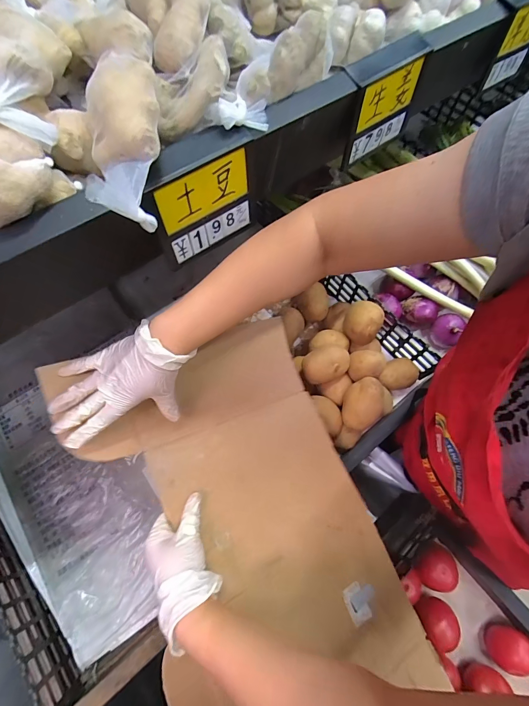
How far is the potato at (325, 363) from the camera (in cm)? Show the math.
Opposite edges: (302, 365), (349, 365)
Physical size ≈ 9.1 cm
Size in the image = 349 - 302 = 47 px
Focal length ≈ 320 px
Depth = focal length × physical size / size in the image = 320 × 9.1 / 47 = 62.0 cm
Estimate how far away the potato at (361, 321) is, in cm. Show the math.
Opposite edges: (362, 300), (362, 346)
Physical size ≈ 9.2 cm
Size in the image = 346 - 300 = 46 px
Depth = focal length × physical size / size in the image = 320 × 9.2 / 46 = 64.0 cm
